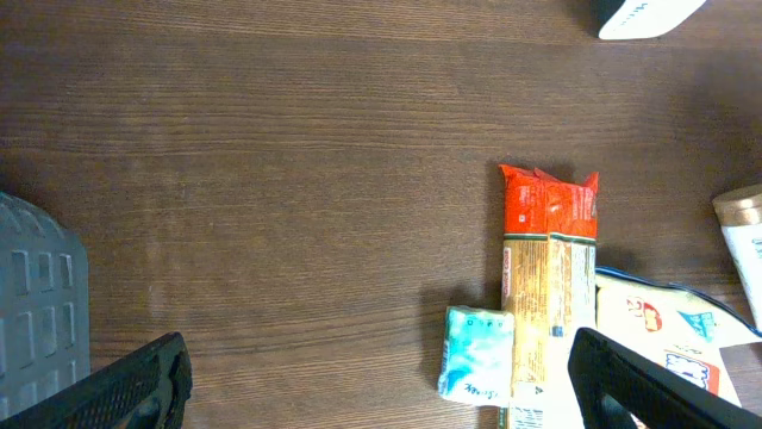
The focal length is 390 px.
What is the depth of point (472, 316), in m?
0.31
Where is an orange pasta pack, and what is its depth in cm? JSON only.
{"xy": [551, 219], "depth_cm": 33.1}
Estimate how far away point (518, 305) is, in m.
0.33
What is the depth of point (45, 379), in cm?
22.4
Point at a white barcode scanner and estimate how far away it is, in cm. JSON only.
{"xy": [634, 18], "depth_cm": 36.9}
